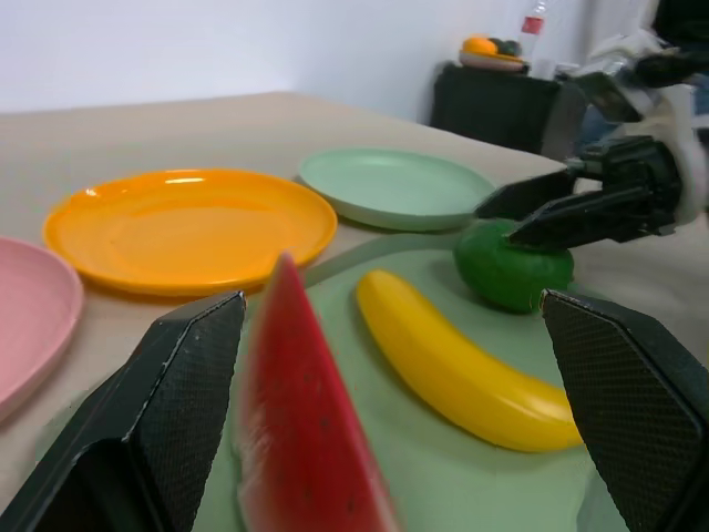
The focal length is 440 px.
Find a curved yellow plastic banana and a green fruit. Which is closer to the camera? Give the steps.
Curved yellow plastic banana: at (511, 409), depth ~ 17.8 cm
Green fruit: at (511, 276), depth ~ 25.5 cm
Comparison: 17.8 < 25.5
Closer: curved yellow plastic banana
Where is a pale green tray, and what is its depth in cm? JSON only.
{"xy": [454, 482], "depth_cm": 17.5}
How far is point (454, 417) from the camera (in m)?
0.189
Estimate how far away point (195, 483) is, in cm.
7.2
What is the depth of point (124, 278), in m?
0.240
